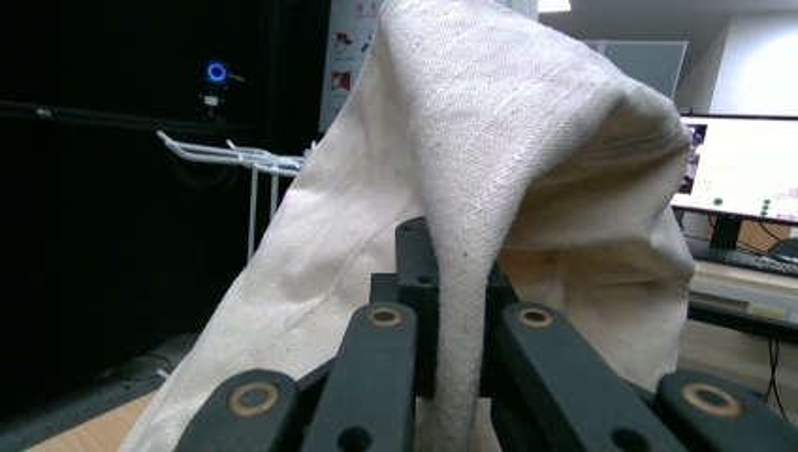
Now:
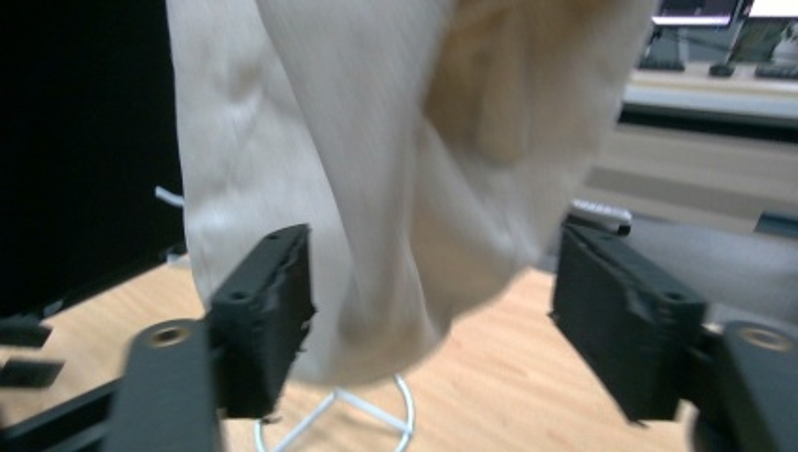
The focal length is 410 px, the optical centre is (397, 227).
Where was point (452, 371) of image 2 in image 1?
out of view
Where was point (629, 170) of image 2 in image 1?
hidden
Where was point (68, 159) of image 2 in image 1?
[30, 279]
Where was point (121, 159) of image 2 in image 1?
[84, 280]
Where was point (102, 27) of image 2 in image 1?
[100, 165]
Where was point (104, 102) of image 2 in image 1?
[82, 228]
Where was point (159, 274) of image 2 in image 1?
[114, 421]
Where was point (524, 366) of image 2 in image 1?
out of view
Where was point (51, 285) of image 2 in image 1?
out of view
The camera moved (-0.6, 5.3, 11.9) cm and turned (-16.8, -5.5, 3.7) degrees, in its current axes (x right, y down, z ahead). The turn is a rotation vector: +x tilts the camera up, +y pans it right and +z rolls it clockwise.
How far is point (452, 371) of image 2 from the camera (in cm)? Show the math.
Same point in image 1: out of view, so can't triangulate
Estimated depth ≈ 39.7 cm
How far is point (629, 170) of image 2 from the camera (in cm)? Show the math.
Same point in image 1: hidden, so can't triangulate
Estimated depth ≈ 111.5 cm
